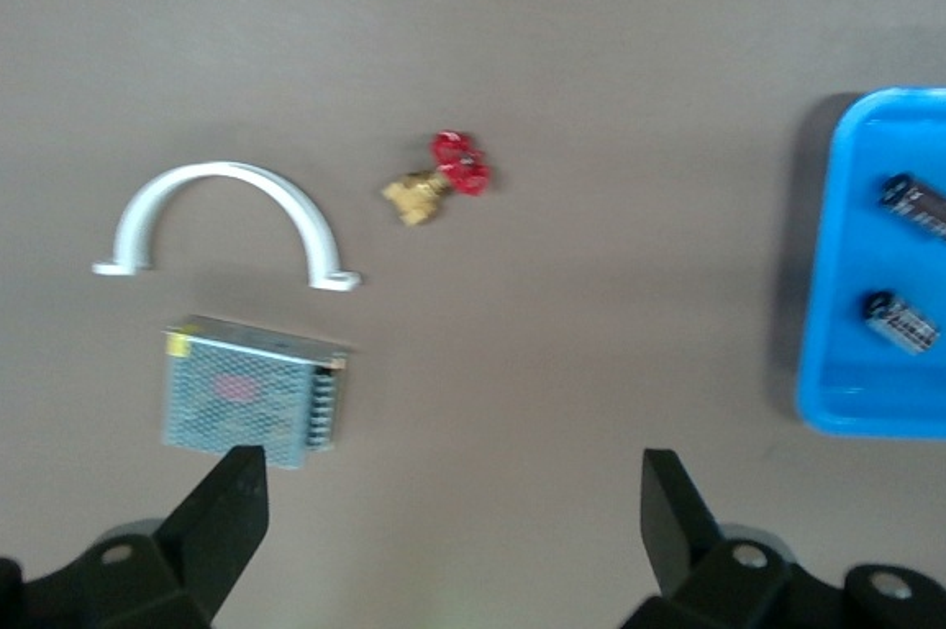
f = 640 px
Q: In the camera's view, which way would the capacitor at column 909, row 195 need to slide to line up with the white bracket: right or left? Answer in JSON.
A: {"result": "left"}
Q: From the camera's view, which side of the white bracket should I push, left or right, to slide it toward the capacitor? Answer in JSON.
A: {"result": "left"}
